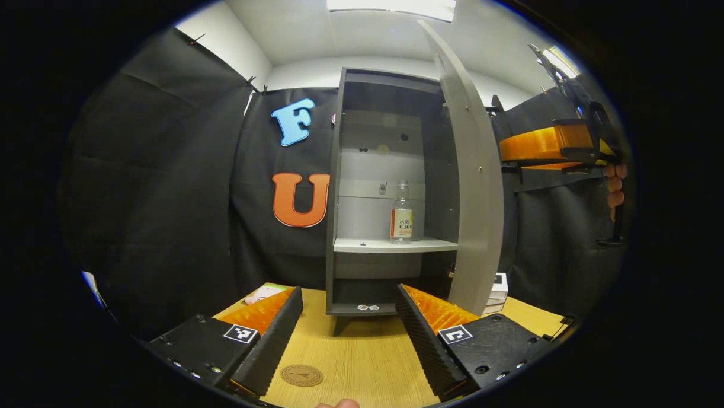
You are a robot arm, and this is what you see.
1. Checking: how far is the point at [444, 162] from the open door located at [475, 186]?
0.231 m or so.
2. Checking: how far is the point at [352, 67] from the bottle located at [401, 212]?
0.545 m or so.
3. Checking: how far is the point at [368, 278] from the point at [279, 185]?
0.623 m or so.
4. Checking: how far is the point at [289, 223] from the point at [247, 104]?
0.847 m or so.
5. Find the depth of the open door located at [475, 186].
Approximately 0.365 m.
